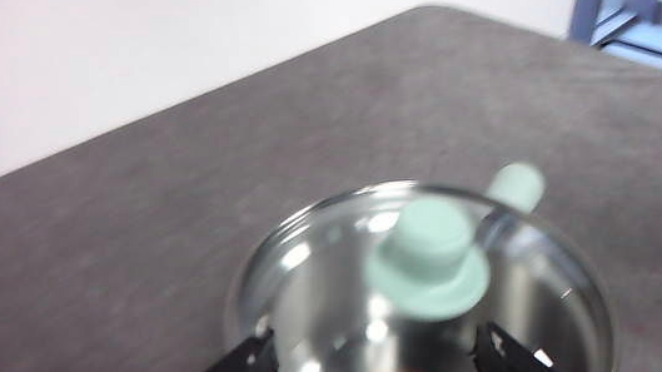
Q1. is it lined up with the lid seen at 376,284 within 2 cm or not
Write 1 for yes and 0 for no.
A1. 0

Q2. What advance is still needed to bring the fingertips level with the lid seen at 376,284?
A2. around 9.7 cm

